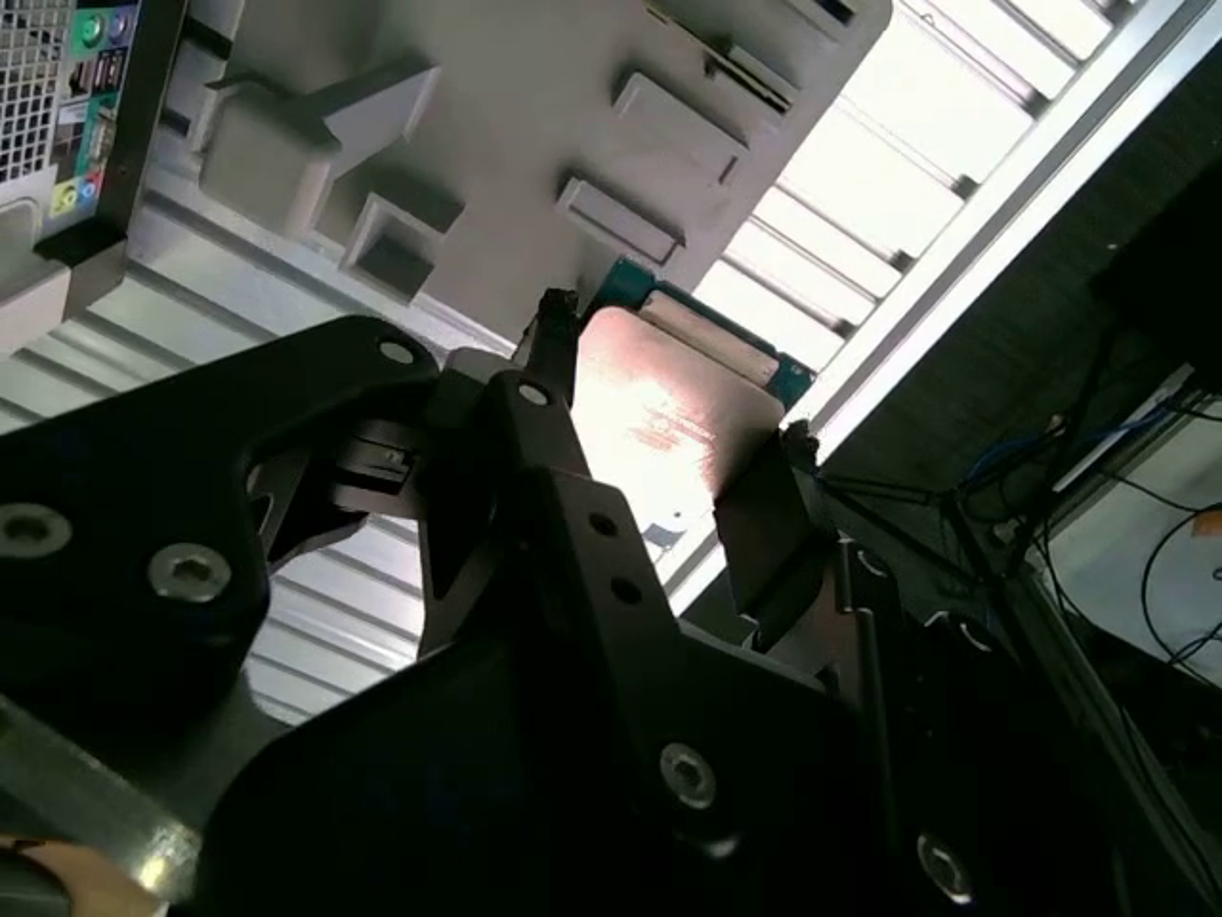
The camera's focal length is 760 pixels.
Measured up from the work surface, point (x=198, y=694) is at 29.9 centimeters.
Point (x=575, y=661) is 29.1 centimeters above the work surface.
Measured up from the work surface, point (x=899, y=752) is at 29.2 centimeters.
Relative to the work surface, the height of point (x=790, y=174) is 0.0 centimeters.
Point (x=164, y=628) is 29.8 centimeters above the work surface.
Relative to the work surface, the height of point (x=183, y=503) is 28.5 centimeters.
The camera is 33.8 centimeters above the work surface.
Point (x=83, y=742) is 30.5 centimeters above the work surface.
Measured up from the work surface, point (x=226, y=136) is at 13.8 centimeters.
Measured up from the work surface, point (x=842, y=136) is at 0.0 centimeters.
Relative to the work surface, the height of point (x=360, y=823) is 30.8 centimeters.
